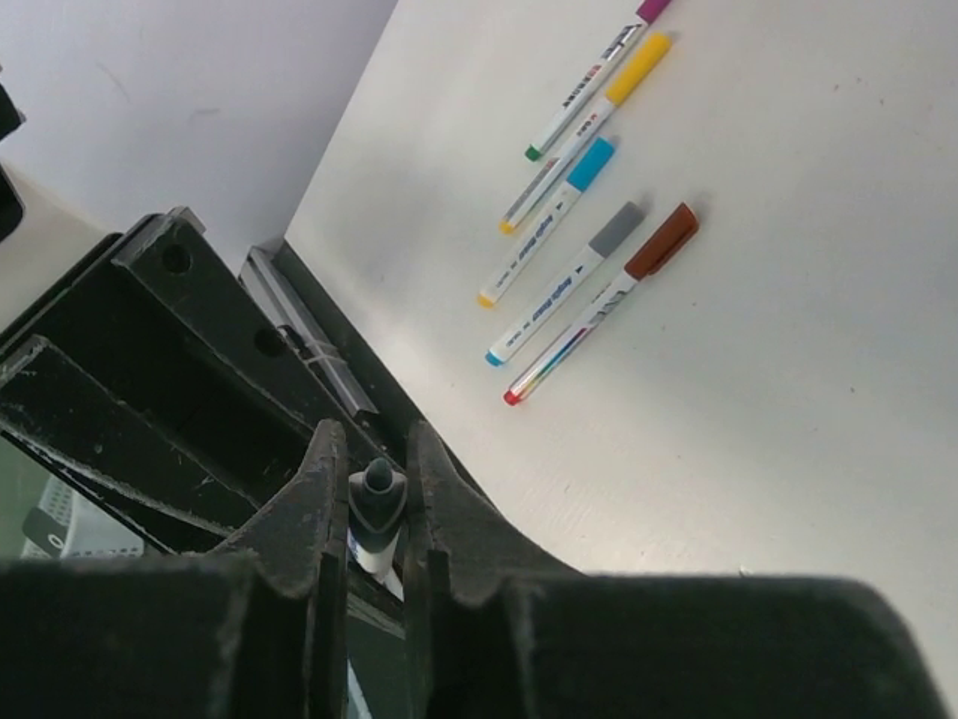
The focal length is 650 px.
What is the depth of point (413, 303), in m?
0.494
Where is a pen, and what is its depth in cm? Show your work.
Pixel: (677, 231)
Edges: (510, 404), (692, 213)
Size in pixels = √((692 - 510)² + (404 - 213)²) = 264 px
True size ≈ 14.0 cm
Depth = focal length · true size / size in pixels = 650 · 14.0 / 264 = 34.5 cm
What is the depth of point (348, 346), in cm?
55.8
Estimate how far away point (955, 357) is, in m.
0.221
